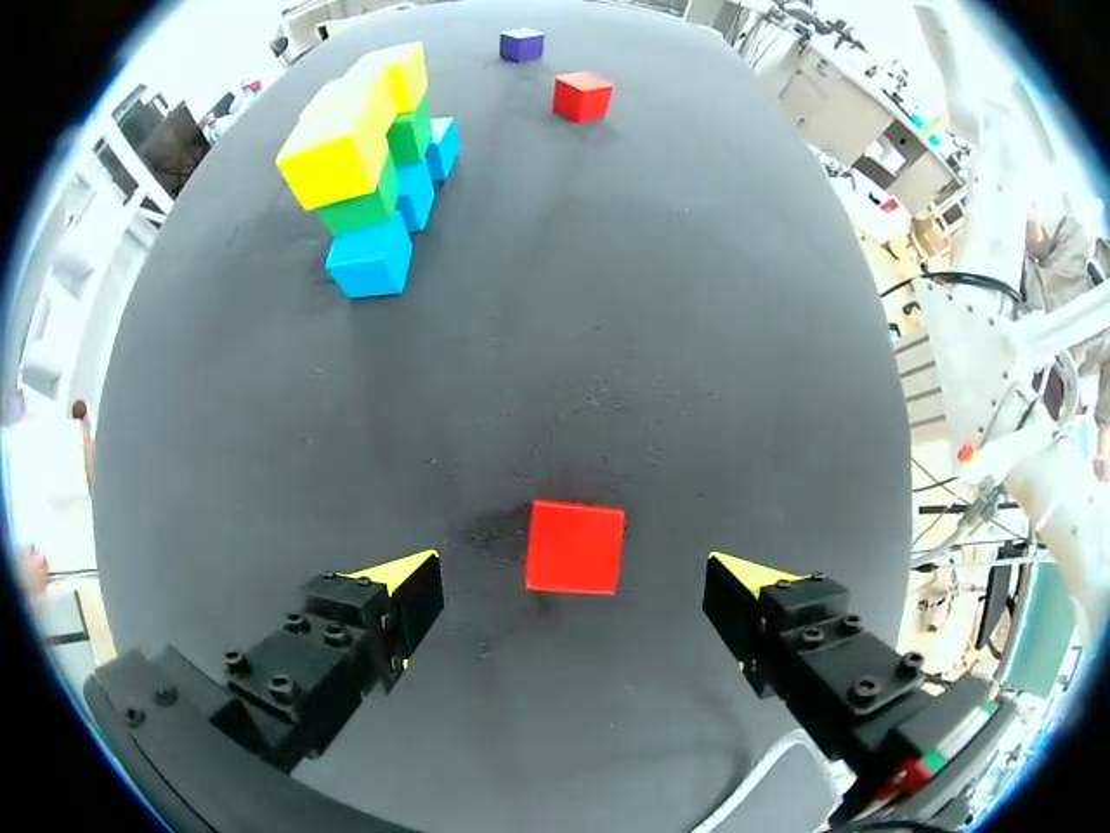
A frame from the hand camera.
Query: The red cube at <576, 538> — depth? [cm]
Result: Depth: 11.7 cm.
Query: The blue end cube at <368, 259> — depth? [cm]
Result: Depth: 12.5 cm.
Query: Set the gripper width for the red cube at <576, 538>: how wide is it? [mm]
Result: About 31 mm, judging by the image.
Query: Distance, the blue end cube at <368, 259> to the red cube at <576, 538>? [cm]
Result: ~13.9 cm
